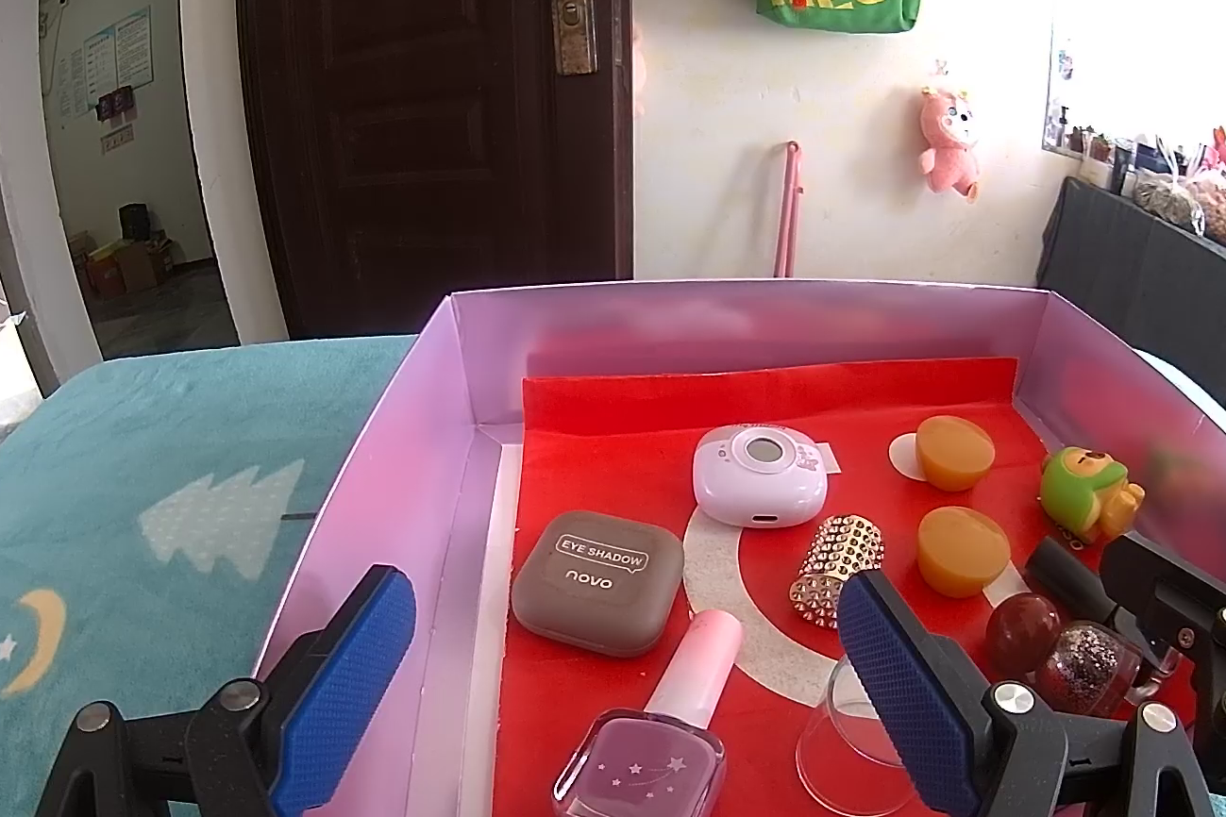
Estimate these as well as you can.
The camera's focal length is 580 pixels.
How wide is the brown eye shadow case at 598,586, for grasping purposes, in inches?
1.8
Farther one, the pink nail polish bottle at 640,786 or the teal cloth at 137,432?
teal cloth
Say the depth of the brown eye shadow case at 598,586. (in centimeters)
16.9
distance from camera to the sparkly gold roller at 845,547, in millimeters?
171
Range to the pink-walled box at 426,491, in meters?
0.194
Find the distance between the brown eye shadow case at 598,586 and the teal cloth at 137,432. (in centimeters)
31.7
